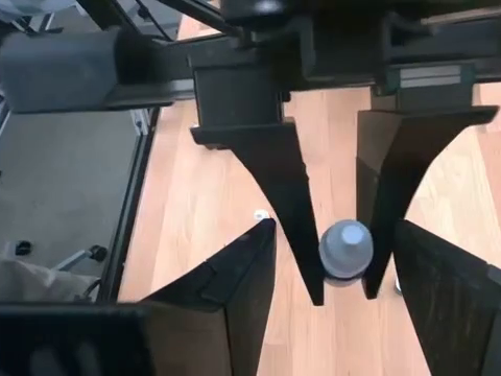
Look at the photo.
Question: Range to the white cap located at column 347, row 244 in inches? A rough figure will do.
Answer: 4 inches

